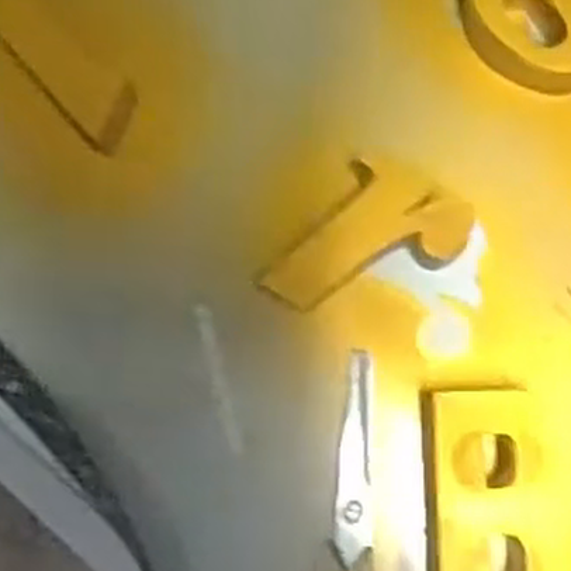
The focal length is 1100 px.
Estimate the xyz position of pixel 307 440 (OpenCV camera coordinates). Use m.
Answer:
(0.011, 0.073, 0.528)

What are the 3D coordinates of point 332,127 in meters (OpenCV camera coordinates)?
(0.024, -0.079, 0.544)

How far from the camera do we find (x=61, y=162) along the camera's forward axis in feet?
1.763

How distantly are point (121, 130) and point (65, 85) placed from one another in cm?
3.4

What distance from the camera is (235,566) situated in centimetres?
52.0

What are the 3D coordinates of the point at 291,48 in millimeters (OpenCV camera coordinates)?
(3, -119, 548)

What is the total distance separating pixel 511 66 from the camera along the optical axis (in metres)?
0.540

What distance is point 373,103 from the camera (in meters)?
0.543

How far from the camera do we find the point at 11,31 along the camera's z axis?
54.5 centimetres

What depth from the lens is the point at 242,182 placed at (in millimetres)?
546

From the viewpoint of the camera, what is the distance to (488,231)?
1.754ft

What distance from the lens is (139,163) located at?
0.544 m

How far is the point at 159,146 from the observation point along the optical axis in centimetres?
54.6

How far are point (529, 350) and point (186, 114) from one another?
0.205 meters

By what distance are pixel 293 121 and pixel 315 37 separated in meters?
0.045

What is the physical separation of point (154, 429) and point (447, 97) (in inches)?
8.48

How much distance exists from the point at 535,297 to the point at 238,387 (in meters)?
0.151

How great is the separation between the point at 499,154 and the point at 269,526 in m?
0.211
